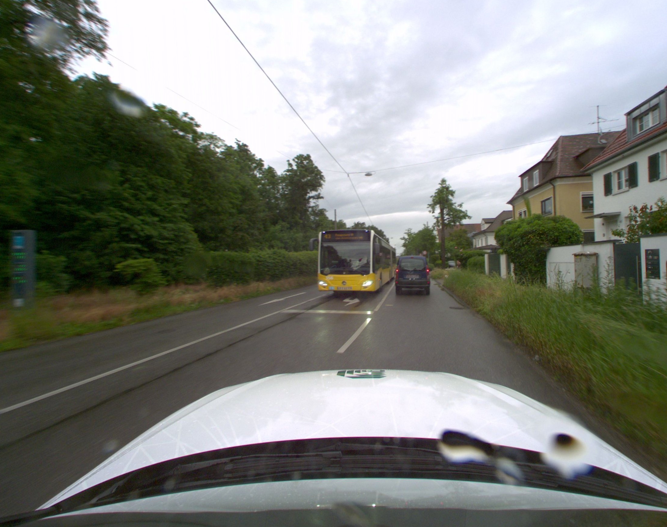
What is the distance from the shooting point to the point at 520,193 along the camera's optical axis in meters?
29.0

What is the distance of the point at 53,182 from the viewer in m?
13.9

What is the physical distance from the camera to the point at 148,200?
15.9 meters

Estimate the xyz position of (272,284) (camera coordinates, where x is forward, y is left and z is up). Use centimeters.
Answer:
(1679, 332, -116)

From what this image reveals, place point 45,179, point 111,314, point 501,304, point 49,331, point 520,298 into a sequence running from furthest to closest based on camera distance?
point 45,179
point 111,314
point 49,331
point 501,304
point 520,298

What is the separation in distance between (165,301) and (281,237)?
2264 cm

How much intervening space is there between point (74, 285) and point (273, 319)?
38.2 ft

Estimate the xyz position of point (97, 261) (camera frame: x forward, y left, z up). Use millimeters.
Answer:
(13902, 10332, 99)

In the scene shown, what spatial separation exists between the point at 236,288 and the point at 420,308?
27.8 feet

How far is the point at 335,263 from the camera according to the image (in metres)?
14.1

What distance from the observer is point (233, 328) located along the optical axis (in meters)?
6.89

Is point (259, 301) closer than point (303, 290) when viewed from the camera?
Yes

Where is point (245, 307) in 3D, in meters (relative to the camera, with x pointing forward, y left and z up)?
(10.48, 3.00, -1.52)

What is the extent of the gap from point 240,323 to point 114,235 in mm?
10811

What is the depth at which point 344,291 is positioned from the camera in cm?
1252

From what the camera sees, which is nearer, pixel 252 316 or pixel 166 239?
pixel 252 316

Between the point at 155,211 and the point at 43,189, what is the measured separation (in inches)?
165

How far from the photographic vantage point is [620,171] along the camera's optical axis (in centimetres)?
1597

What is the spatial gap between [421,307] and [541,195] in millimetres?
24483

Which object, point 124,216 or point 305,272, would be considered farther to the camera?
point 305,272

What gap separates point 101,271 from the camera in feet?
46.4

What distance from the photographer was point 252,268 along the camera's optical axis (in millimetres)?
15503

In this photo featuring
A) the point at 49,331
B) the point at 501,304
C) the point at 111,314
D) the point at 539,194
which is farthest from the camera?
the point at 539,194
